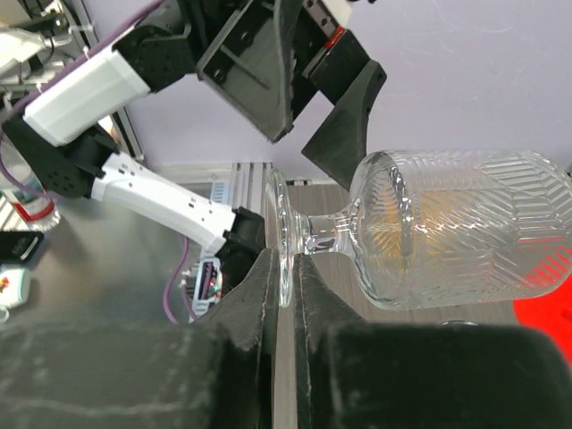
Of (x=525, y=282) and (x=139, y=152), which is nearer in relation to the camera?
(x=525, y=282)

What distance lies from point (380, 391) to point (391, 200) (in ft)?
0.39

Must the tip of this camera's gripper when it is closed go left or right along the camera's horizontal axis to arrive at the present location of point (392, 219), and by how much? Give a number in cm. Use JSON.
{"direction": "right", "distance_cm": 3.9}

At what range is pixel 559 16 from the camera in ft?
2.15

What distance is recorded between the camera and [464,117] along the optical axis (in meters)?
0.81

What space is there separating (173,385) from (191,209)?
0.55 m

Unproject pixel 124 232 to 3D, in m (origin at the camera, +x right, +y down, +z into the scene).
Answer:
(-0.320, 0.037, 0.773)

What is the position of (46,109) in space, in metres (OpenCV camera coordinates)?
(-0.266, -0.117, 0.432)

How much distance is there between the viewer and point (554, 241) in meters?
0.14

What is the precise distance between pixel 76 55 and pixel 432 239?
2.424 feet

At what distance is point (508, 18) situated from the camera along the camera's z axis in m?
0.66

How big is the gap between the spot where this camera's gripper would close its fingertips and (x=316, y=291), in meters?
0.05

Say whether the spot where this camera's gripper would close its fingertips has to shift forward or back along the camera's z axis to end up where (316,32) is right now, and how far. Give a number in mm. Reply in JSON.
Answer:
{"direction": "forward", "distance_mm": 152}

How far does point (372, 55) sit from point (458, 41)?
0.15 meters

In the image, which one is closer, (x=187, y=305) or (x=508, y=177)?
(x=508, y=177)

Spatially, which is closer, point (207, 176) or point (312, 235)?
point (312, 235)

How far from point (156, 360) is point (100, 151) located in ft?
1.80

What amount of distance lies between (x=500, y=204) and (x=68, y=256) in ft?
2.56

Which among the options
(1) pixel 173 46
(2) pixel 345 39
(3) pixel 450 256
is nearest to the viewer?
(3) pixel 450 256

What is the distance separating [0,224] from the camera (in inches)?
31.38

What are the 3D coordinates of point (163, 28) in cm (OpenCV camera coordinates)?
(-10.8, -16.5, 34.2)

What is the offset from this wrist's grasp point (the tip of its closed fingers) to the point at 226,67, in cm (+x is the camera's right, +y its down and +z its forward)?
(-4.0, -11.5, 10.9)

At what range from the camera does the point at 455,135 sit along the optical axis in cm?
84.2

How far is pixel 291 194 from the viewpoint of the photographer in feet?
2.75

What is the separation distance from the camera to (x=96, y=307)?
661 mm

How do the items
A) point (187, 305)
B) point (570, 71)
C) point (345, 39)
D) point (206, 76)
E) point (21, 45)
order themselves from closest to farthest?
point (206, 76)
point (345, 39)
point (21, 45)
point (187, 305)
point (570, 71)

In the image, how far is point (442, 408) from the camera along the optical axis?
0.03 metres
